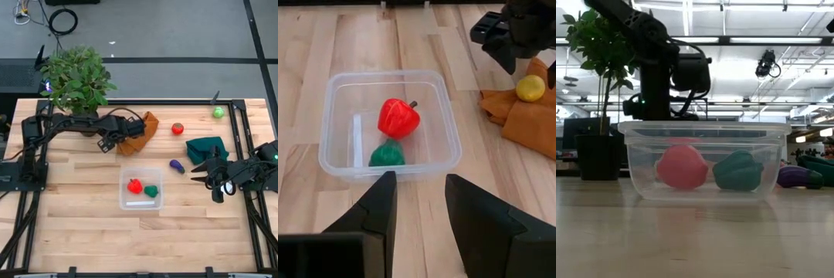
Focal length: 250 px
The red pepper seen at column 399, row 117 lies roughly 25.0 cm from the fingertips.
